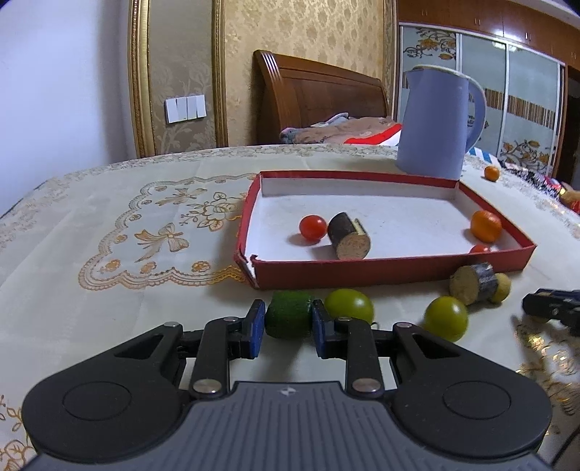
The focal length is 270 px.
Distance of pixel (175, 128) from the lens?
Somewhere near 86.7cm.
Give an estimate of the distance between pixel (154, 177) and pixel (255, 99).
It's about 92.5cm.
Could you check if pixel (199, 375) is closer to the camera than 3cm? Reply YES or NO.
NO
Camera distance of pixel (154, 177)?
Maybe 45.8cm.
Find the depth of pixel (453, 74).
That's 37.0cm.
